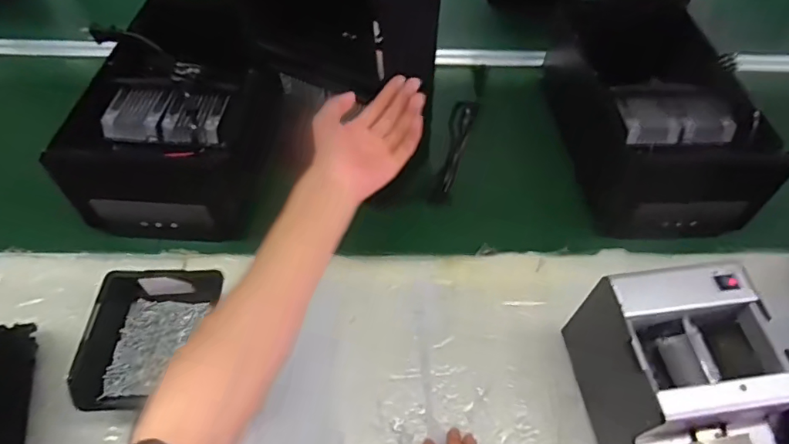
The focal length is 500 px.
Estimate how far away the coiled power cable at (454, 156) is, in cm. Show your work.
Edge pixels: (469, 101), (435, 203)
Actual span ≈ 14.8 cm
Span in pixels = √((469 − 435)² + (203 − 101)²) = 108 px
Distance = focal length × actual span / span in pixels = 500 × 14.8 / 108 = 68.5 cm
